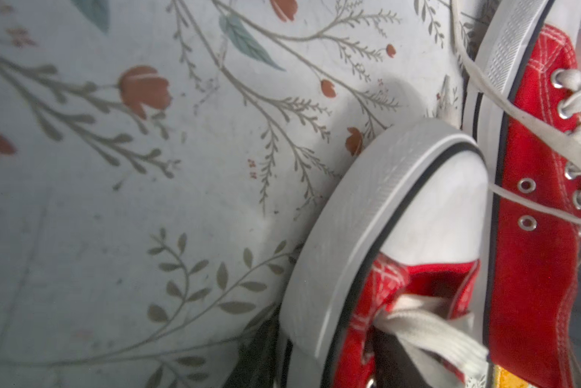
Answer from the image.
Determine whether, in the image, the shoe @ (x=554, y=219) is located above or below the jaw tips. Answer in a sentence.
In the image, the shoe @ (x=554, y=219) is above the jaw tips.
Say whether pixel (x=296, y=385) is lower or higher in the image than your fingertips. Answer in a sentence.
In the image, pixel (x=296, y=385) appears lower than the fingertips.
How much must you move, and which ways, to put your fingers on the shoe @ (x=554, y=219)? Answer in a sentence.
The move that takes the tool tip to the shoe @ (x=554, y=219), in its own frame, is 12.7 centimeters right, 1.2 centimeters up and 5.4 centimeters forward.
